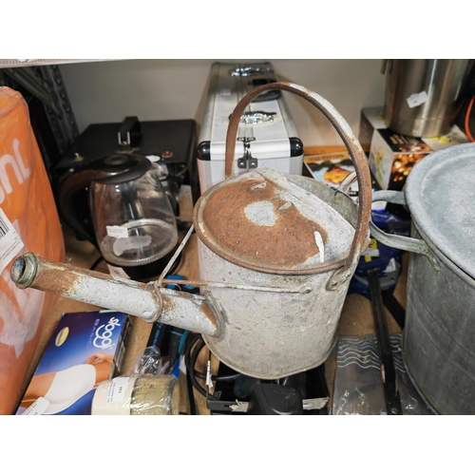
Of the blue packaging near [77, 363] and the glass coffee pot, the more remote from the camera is the glass coffee pot.
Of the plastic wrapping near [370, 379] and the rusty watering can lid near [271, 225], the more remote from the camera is the plastic wrapping.
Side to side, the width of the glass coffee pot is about 0.234 metres.
